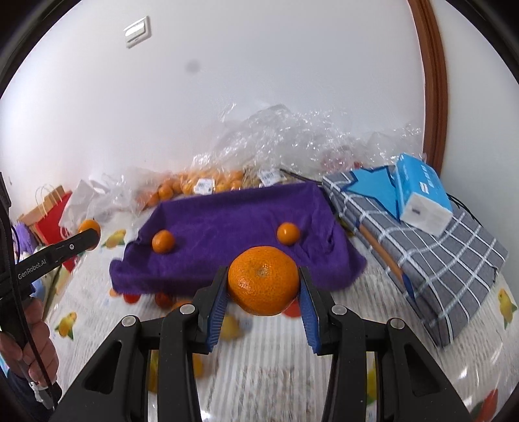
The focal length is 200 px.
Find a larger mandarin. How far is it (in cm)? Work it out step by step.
Pixel: (263, 279)
Opposite edges: (227, 281), (299, 281)
Size in pixels = 299 - 227 = 72 px
Actual size: about 3.9 cm
Distance = focal length * actual size / size in pixels = 200 * 3.9 / 72 = 10.8 cm
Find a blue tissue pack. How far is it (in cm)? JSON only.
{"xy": [421, 198], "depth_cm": 21.5}
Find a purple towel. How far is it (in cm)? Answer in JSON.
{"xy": [233, 220], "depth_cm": 36.1}
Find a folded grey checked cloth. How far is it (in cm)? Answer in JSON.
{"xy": [431, 243], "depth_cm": 22.1}
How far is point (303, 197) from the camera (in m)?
0.361
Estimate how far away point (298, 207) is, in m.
0.358
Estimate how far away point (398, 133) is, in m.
0.415
